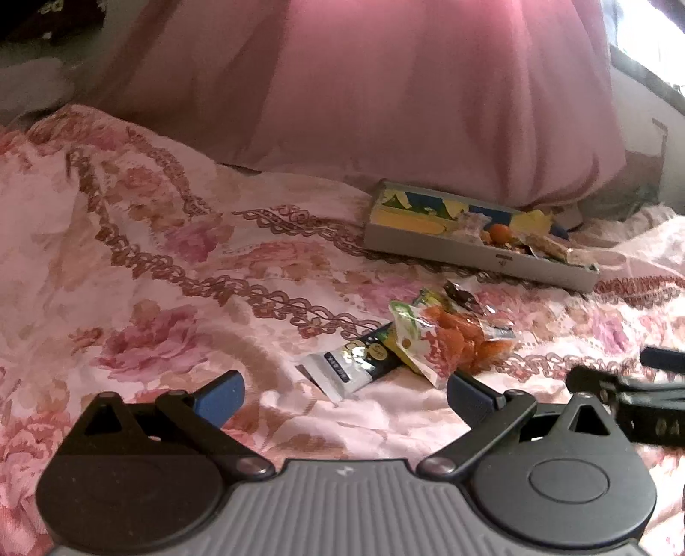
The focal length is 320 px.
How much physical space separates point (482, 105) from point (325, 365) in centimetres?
64.8

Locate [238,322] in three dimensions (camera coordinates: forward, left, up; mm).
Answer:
(270, 96, -23)

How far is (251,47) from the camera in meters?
0.60

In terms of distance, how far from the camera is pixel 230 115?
699 millimetres

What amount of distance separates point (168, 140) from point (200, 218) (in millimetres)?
241

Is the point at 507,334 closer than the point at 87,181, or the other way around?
the point at 507,334

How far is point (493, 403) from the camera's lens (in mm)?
93

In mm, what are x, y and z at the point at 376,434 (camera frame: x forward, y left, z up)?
(188, -19, -88)

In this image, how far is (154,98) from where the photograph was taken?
628 millimetres

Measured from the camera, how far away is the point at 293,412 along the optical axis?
0.20 metres

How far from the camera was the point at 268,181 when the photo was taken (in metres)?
0.56

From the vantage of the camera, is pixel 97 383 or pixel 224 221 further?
pixel 224 221

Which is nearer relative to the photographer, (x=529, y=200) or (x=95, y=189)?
(x=95, y=189)

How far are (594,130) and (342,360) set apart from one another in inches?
28.56

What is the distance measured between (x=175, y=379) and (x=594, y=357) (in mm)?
413

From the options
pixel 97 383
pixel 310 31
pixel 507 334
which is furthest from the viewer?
pixel 310 31

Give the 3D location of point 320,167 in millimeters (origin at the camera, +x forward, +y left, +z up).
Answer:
(701, 62, 304)

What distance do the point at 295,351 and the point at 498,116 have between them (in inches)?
24.94

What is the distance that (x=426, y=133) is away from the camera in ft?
2.12

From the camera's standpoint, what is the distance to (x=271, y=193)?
543 millimetres

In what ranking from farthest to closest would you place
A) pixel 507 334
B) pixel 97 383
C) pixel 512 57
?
pixel 512 57
pixel 507 334
pixel 97 383

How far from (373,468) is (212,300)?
290 millimetres

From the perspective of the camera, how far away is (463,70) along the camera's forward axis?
21.49 inches
